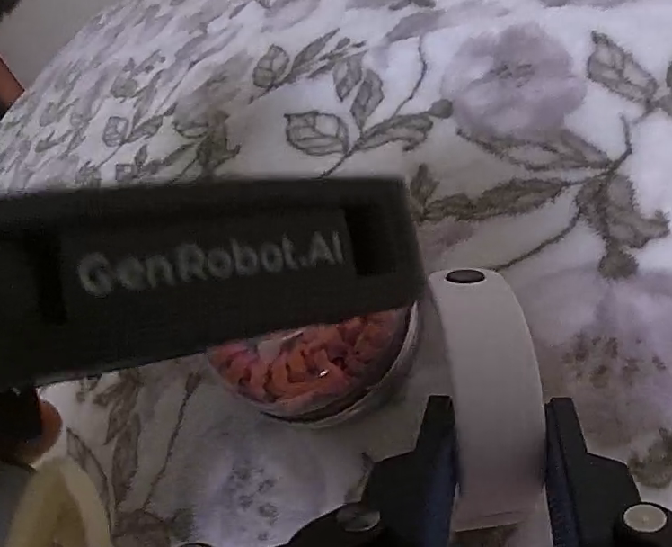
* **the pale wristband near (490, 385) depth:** 11.1 centimeters
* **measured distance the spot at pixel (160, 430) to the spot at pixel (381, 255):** 16.4 centimeters
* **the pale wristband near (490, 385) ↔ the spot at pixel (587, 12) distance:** 19.8 centimeters
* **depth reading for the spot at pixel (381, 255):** 7.9 centimeters
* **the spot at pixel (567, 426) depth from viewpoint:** 9.9 centimeters
